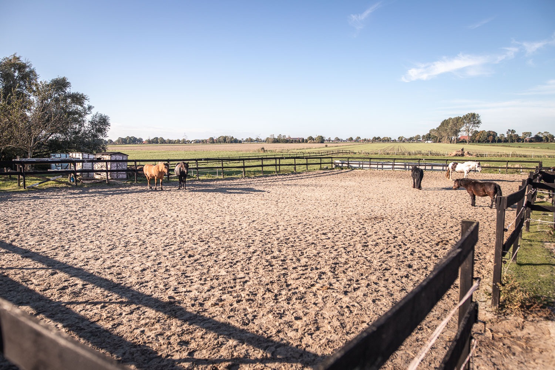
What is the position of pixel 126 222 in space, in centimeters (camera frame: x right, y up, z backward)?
(-380, -95, -763)

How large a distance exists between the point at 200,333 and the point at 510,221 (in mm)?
8256

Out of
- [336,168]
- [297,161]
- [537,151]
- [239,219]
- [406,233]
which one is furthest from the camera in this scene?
[537,151]

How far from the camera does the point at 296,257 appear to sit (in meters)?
5.19

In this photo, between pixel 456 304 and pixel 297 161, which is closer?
pixel 456 304

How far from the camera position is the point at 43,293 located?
152 inches

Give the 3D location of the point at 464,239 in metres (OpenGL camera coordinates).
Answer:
(1.04, -0.30, -1.68)

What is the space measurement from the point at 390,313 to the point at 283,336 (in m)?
2.35

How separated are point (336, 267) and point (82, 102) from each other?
26448mm

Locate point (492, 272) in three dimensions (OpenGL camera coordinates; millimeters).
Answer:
(3220, -1317, -4547)

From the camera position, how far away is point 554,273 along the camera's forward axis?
424cm

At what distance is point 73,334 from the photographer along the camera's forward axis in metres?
3.03

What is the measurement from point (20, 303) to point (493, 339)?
5.15 meters

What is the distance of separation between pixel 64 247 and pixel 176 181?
35.2 feet

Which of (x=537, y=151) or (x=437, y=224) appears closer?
(x=437, y=224)

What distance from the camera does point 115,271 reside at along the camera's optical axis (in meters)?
4.62

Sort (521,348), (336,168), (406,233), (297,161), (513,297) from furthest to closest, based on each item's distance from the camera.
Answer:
(297,161)
(336,168)
(406,233)
(513,297)
(521,348)

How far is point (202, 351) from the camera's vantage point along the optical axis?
2.82 meters

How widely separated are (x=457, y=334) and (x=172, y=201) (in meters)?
10.1

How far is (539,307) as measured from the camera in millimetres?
3344

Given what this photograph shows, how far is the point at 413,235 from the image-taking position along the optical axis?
6496mm

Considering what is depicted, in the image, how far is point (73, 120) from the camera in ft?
74.7
